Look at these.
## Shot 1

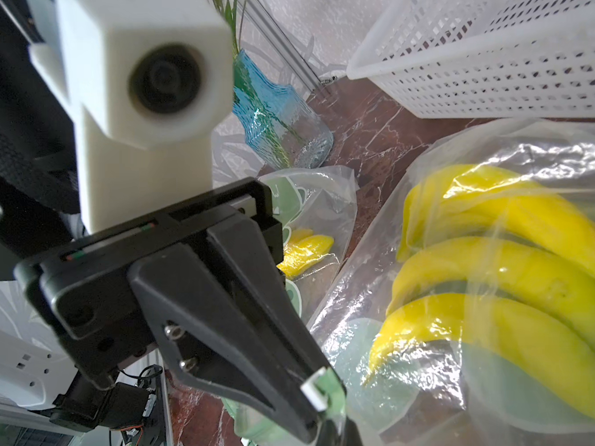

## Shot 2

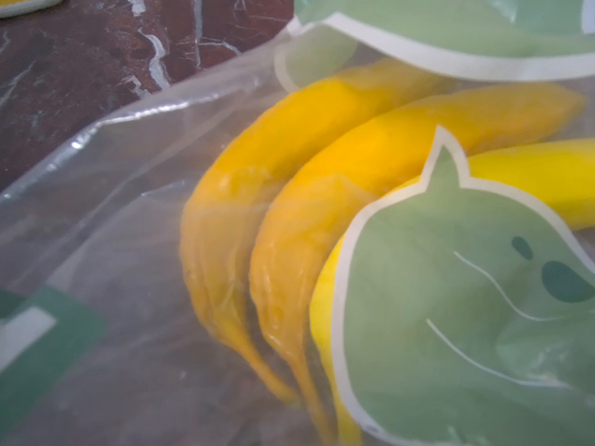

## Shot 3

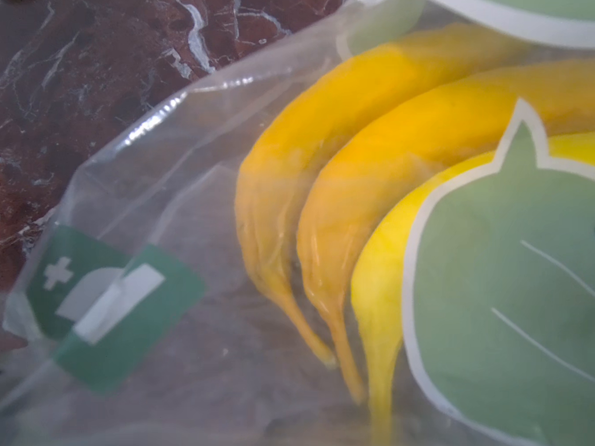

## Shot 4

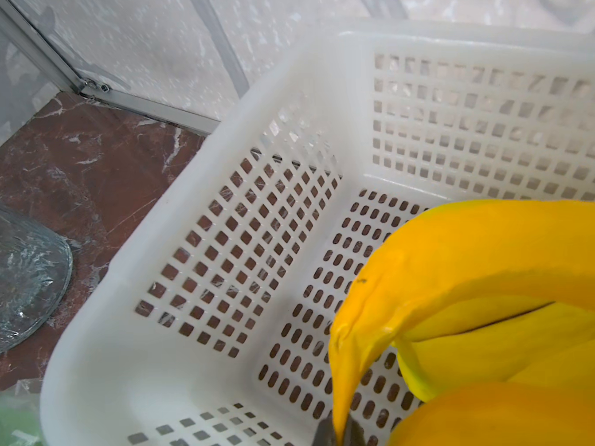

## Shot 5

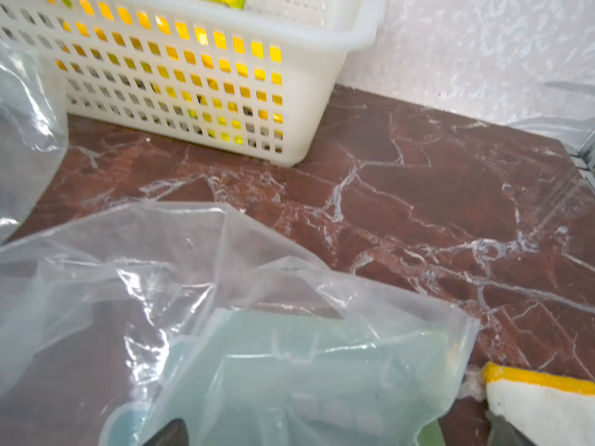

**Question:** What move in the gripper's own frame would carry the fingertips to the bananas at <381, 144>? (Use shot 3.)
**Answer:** 0.015 m right, 0.074 m up and 0.054 m forward

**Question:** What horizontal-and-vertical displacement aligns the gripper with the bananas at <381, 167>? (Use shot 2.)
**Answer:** 0.018 m right and 0.065 m up

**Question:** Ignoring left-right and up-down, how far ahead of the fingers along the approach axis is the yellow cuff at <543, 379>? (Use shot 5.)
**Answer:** 0.062 m

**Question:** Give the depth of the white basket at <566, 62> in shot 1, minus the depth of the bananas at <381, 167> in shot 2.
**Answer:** 0.063 m

